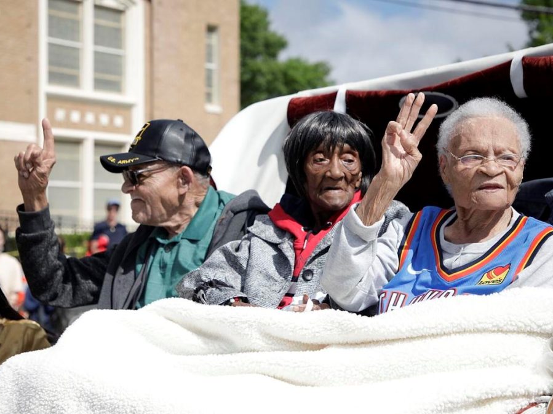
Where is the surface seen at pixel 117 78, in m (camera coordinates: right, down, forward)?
(-3.73, -3.00, 16.06)

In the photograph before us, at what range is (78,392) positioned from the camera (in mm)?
1668

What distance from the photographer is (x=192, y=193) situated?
2.85 m

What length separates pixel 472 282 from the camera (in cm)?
180

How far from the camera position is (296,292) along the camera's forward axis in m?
2.28

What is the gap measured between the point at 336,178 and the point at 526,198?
25.2 inches

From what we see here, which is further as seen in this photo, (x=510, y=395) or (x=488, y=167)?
(x=488, y=167)

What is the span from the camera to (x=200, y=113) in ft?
56.9

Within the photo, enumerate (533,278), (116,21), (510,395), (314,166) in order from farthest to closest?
(116,21), (314,166), (533,278), (510,395)

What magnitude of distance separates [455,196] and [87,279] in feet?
5.62

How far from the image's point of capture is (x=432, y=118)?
1.99m

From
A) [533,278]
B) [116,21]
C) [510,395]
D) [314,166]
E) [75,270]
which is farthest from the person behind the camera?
[116,21]

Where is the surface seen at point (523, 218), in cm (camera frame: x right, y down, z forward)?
(69, 3, 191)

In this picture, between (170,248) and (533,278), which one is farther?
(170,248)

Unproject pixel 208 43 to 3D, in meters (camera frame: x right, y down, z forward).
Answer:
(-1.81, -4.35, 18.15)

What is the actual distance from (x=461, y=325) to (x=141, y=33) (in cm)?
1582

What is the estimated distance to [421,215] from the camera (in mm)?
2126

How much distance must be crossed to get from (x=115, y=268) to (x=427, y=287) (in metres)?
1.48

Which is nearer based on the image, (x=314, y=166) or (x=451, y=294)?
(x=451, y=294)

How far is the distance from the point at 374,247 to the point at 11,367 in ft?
3.41

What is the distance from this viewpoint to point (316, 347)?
1673 mm

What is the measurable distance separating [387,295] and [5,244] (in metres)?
11.0

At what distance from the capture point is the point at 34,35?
14655mm
